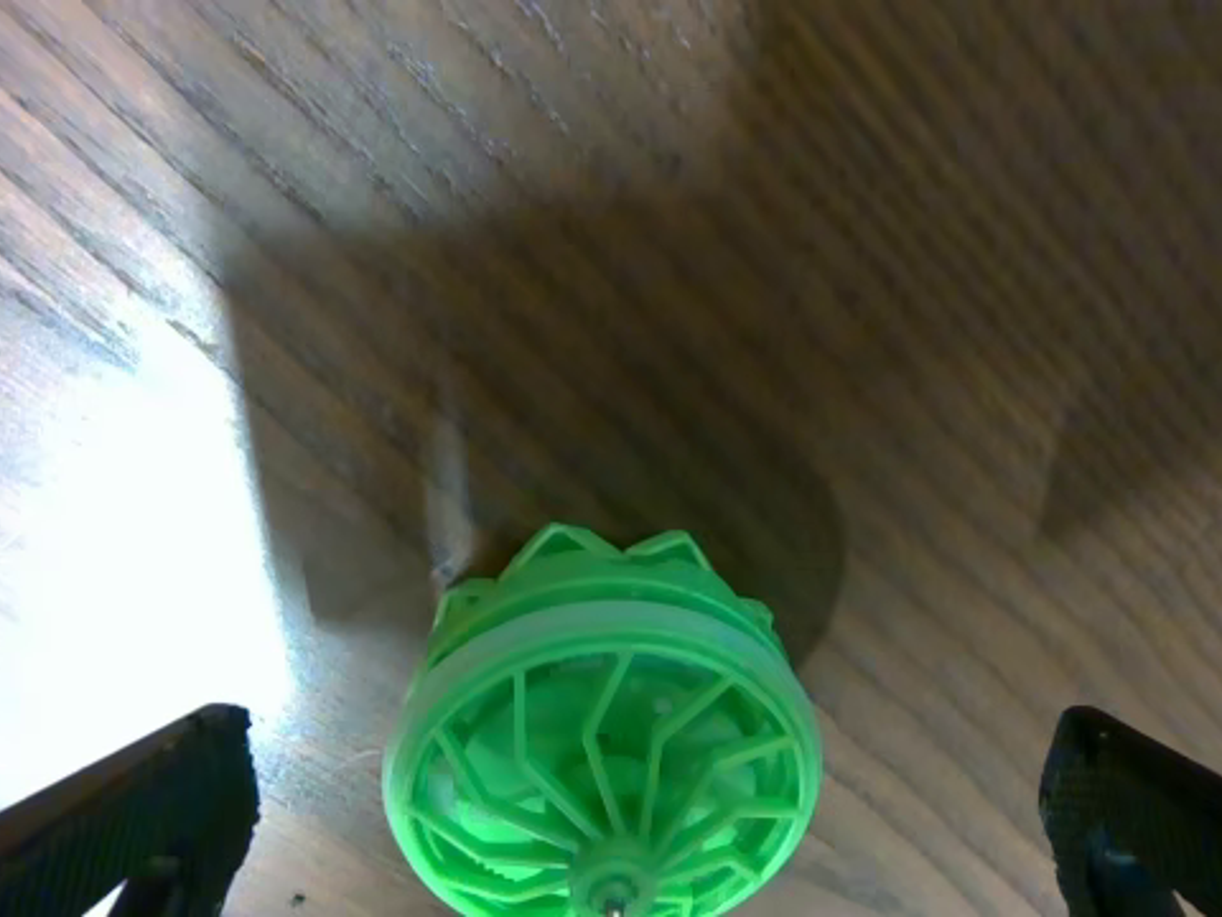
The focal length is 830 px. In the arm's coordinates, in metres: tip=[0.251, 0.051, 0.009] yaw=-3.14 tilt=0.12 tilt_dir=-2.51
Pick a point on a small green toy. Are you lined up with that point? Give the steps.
Small green toy: pixel (607, 760)
Going straight down, the gripper lands at: (628, 753)
Offset right in the image ~ -0.002 m
Offset up in the image ~ 0.001 m
Image right, in the arm's axes = (cos(yaw), sin(yaw)) = (cos(-3.14), sin(-3.14)) = (-1.000, -0.002)
Image up, in the arm's axes = (-sin(yaw), cos(yaw)) = (0.002, -1.000)
Move = offset right * image right + offset up * image up = -0.002 * (-1.000, -0.002) + 0.001 * (0.002, -1.000) = (0.002, -0.001) m
Goal = tip + move = (0.251, 0.051) + (0.002, -0.001) = (0.253, 0.050) m
Length of the move = sqrt(0.002**2 + (-0.001)**2) = 0.002 m
Lined up (within 0.02 m)? 0.002 < 0.02, so yes
